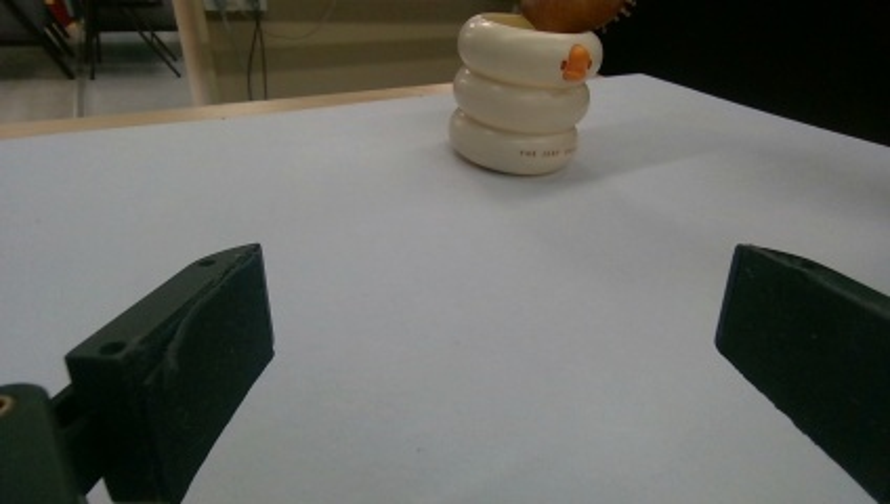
**Please tell me the depth of the cream cup at pixel (x=523, y=57) as seen from the camera.
a) 0.295 m
b) 0.502 m**
a)

**what length is the cream cup at pixel (x=523, y=57)
a) 0.395 m
b) 0.789 m
c) 0.099 m
d) 0.198 m**
c)

